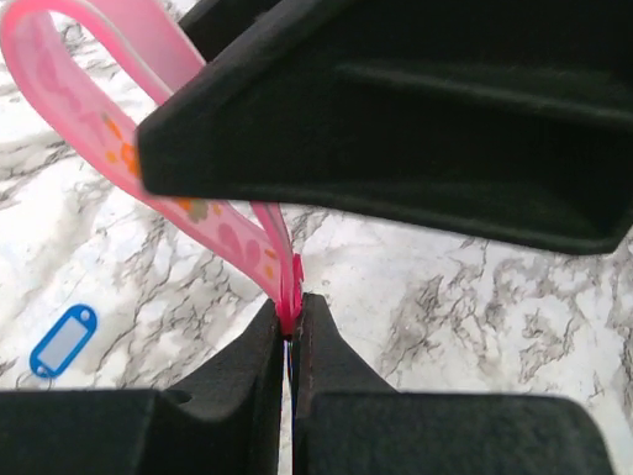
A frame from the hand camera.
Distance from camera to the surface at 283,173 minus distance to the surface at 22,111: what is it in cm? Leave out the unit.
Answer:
-31.2
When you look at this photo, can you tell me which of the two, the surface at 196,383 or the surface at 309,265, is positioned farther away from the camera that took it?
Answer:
surface at 309,265
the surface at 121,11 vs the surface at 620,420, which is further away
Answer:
surface at 620,420
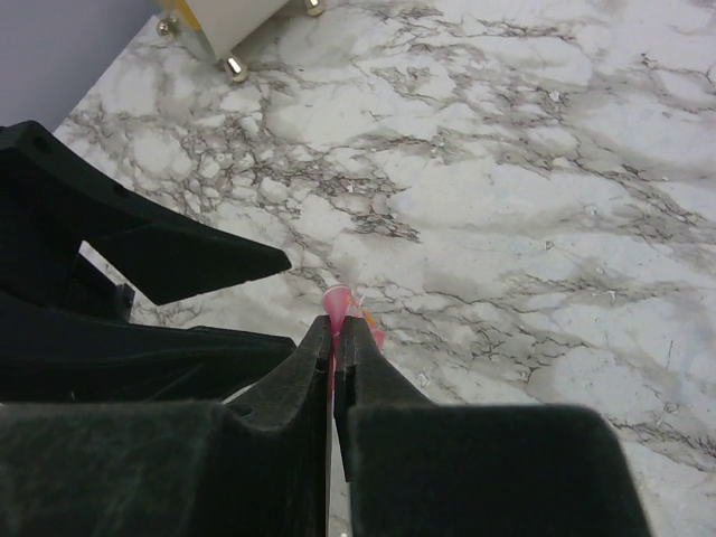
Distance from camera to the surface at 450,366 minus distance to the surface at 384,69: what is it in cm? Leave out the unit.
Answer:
-13.9
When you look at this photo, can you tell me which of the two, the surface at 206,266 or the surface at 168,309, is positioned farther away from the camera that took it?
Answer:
surface at 168,309
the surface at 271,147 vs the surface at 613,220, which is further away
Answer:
surface at 271,147
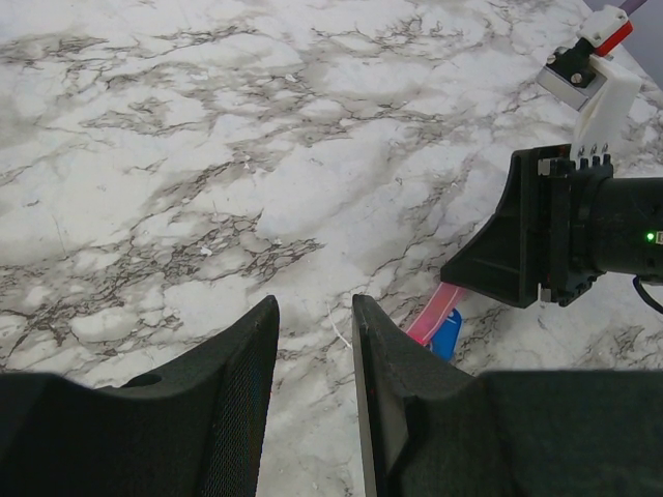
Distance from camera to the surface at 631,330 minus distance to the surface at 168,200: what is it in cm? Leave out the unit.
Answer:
5.1
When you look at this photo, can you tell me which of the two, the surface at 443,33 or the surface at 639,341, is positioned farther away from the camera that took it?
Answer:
surface at 443,33
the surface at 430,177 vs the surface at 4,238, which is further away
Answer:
surface at 430,177
